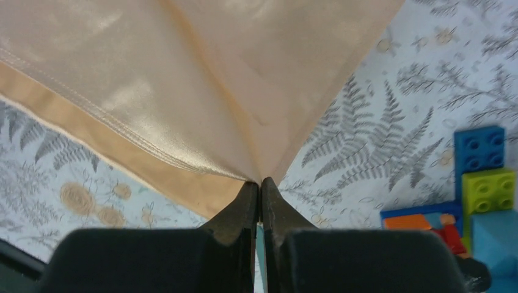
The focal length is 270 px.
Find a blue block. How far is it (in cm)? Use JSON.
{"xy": [493, 225], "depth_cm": 19.7}
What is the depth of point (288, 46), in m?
0.204
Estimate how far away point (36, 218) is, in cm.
29.9
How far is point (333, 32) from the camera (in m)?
0.197
